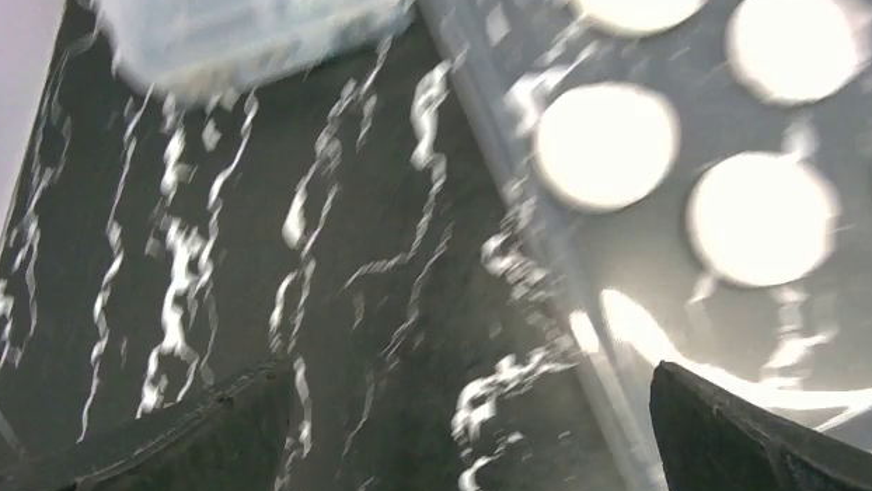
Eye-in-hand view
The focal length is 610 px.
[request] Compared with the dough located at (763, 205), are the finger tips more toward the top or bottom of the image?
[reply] Bottom
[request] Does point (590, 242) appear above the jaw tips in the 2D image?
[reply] Yes
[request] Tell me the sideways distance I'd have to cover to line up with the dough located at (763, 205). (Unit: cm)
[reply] 13.2 centimetres right
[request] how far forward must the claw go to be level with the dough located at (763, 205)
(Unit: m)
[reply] About 0.127 metres
